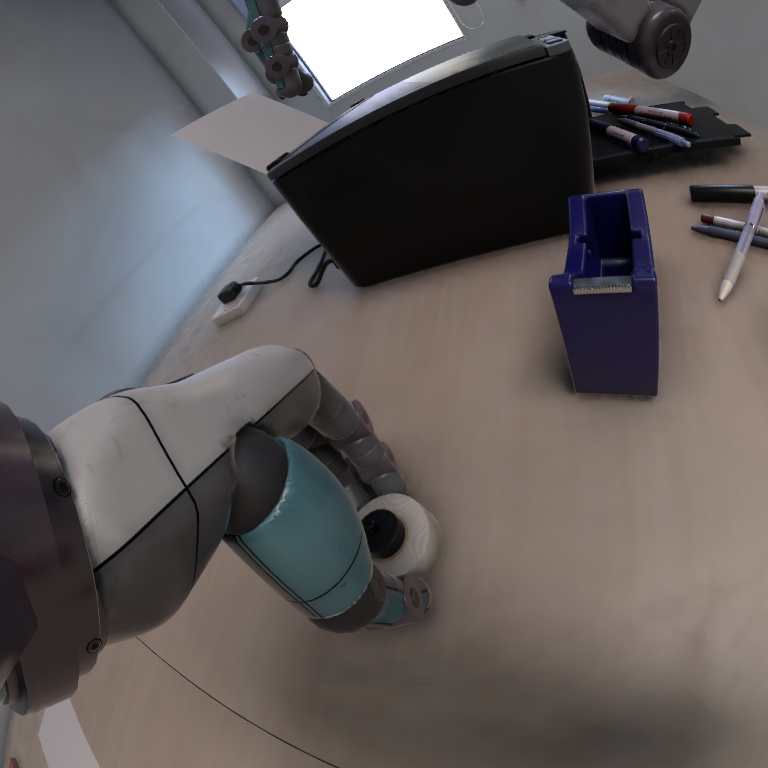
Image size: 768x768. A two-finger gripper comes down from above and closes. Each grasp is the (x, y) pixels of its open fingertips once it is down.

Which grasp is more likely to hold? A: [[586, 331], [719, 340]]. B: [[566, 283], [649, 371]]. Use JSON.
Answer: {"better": "B", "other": "finger_hits_object"}

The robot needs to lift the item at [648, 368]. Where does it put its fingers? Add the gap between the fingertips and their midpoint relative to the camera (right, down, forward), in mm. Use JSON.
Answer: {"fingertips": [[528, 333], [693, 327]], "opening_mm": 86, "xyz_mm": [108, -26, 163]}

